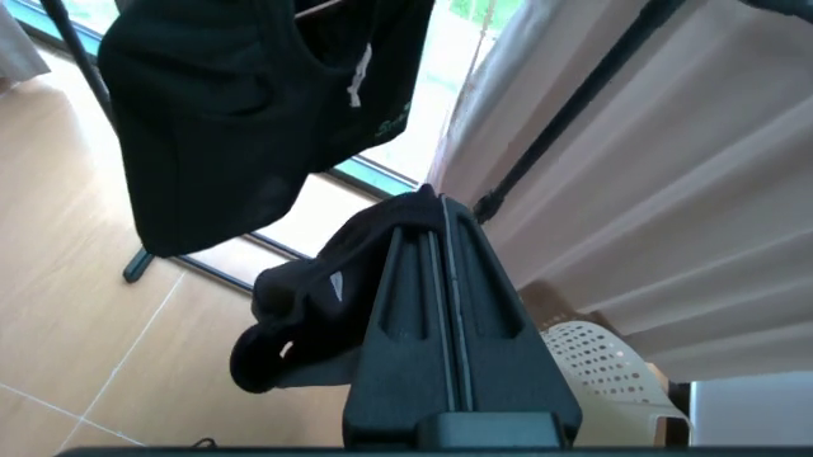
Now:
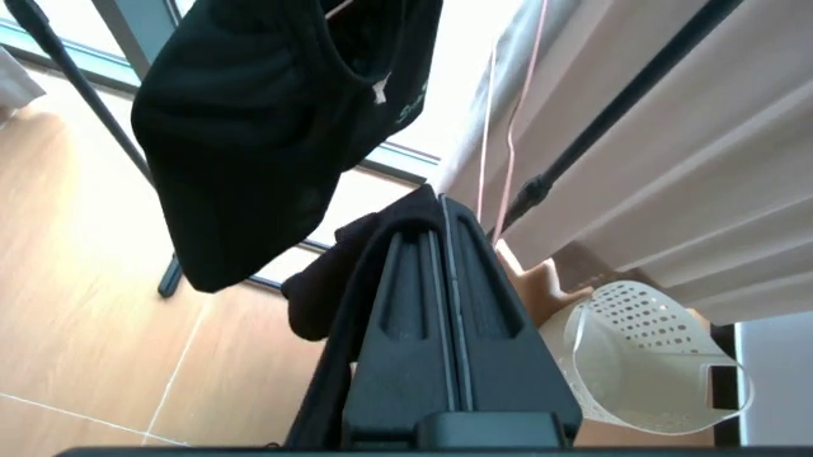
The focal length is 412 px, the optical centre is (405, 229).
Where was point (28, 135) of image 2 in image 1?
[25, 108]
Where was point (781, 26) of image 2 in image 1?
[721, 85]
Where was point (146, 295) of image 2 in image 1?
[110, 277]
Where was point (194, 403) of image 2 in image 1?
[138, 392]
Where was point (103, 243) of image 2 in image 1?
[77, 220]
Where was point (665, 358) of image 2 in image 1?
[618, 406]
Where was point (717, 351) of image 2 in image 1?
[667, 402]
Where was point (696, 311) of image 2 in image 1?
[655, 365]
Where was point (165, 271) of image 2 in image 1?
[133, 257]
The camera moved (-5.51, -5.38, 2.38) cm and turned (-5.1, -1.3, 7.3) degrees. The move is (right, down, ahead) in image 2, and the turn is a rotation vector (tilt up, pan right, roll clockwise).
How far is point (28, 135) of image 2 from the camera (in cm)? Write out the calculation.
In image 1: (25, 108)
Lens distortion: small
With the camera's turn undone = (25, 108) rotated by (5.1, 1.3, -7.3) degrees = (18, 120)
Disparity in y = 120 - 135 = -15 px
Pixels from centre = 120 - 229 = -109 px
Depth = (focal length * move down - pixels from centre * move ahead) / disparity = (412 * (-5.38) - (-109) * 2.38) / (-15) = (-2216.56 - (-259.42)) / (-15) = -1957.14 / (-15) = 130.5 cm
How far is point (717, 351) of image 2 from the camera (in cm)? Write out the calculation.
In image 1: (667, 402)
Lens distortion: small
With the camera's turn undone = (667, 402) rotated by (5.1, 1.3, -7.3) degrees = (690, 328)
Disparity in x = 690 - 717 = -27 px
Pixels from centre = 690 - 405 = 285 px
Depth = (focal length * move right - pixels from centre * move ahead) / disparity = (412 * (-5.51) - 285 * 2.38) / (-27) = (-2270.12 - 678.3) / (-27) = -2948.42 / (-27) = 109.2 cm
